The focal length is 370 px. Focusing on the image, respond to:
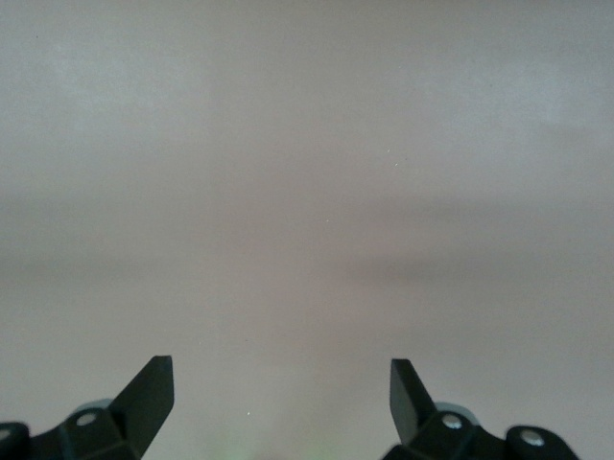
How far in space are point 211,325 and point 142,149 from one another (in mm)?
285

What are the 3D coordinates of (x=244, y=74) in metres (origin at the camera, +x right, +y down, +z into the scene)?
(-0.087, -0.211, 0.495)

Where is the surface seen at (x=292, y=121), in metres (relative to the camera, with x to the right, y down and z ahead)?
(-0.024, -0.153, 0.513)

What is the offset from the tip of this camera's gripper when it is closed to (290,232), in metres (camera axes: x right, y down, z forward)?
(-0.018, -0.058, 0.389)

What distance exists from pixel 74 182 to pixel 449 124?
0.538m

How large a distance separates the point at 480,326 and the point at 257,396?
0.388 metres

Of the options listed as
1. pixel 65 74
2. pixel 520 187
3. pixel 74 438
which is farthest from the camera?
pixel 520 187

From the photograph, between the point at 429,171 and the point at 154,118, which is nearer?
the point at 154,118

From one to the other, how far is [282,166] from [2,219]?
412 mm

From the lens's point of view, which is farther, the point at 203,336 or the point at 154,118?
the point at 203,336

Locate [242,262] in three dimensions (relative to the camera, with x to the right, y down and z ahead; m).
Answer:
(-0.102, 0.046, 0.562)

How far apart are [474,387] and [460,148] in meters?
0.408

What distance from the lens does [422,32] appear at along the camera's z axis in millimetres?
491

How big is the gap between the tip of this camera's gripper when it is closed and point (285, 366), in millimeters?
477

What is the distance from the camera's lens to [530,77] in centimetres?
51.1

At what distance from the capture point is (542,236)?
57.1cm

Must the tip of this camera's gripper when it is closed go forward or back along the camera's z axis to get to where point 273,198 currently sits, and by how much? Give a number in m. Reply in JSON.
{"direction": "forward", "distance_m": 0.376}

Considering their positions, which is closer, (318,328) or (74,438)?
(74,438)

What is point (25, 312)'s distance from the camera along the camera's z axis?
56.9cm

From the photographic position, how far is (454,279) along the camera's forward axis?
0.583 metres

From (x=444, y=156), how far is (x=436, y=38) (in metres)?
0.158

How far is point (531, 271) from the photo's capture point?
23.01 inches

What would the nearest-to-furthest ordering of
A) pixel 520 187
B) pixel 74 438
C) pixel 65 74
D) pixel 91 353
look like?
1. pixel 74 438
2. pixel 65 74
3. pixel 520 187
4. pixel 91 353

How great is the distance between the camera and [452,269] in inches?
22.78

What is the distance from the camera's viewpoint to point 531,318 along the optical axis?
1.986 ft

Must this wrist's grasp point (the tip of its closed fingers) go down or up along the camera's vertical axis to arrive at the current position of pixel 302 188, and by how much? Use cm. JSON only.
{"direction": "up", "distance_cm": 12.2}

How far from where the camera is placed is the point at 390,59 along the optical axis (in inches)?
19.61
